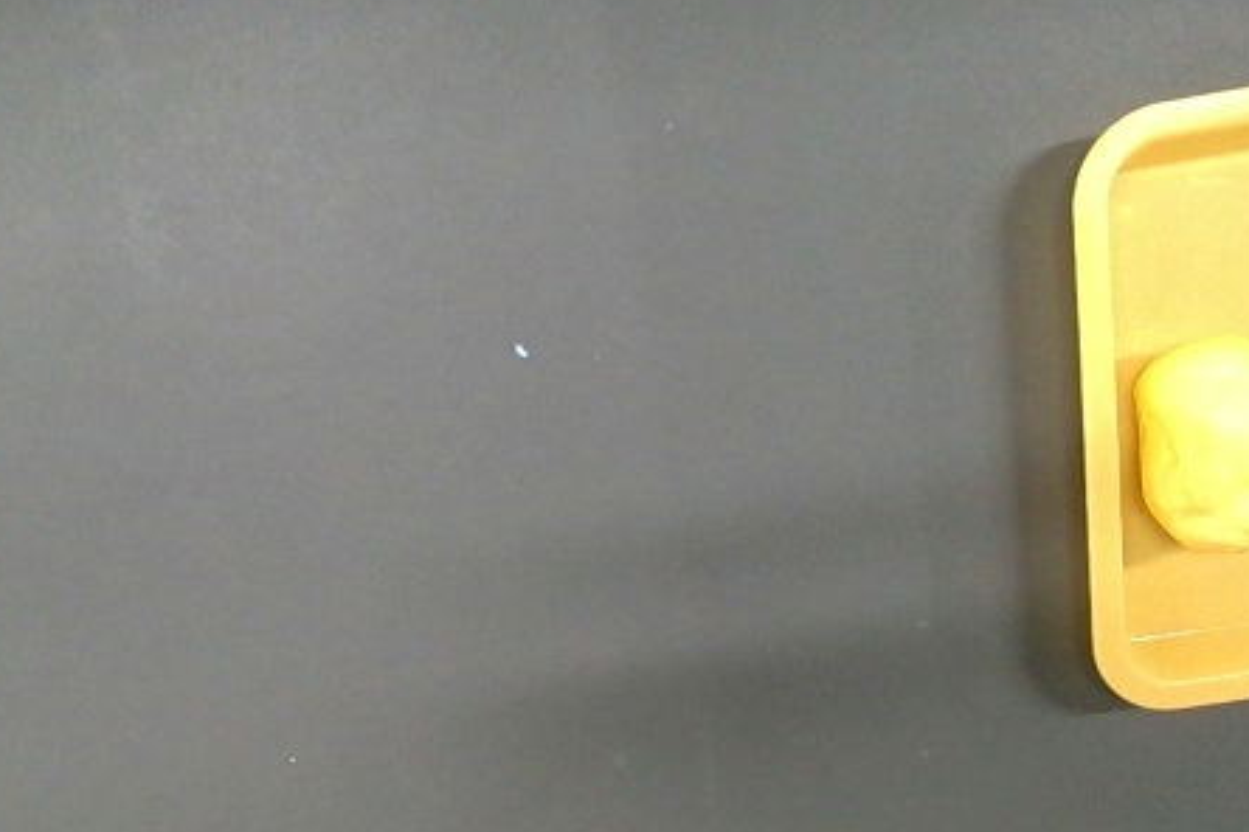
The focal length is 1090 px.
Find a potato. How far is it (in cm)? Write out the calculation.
Location: (1222, 445)
Edges: (1217, 339), (1238, 549)
Apparent size = sqrt((1238 - 1217)^2 + (549 - 339)^2) = 211 px
True size ≈ 8.8 cm
Depth = focal length * true size / apparent size = 1090 * 8.8 / 211 = 45.5 cm
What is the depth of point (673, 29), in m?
0.46
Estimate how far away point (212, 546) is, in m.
0.51
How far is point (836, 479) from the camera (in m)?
0.50
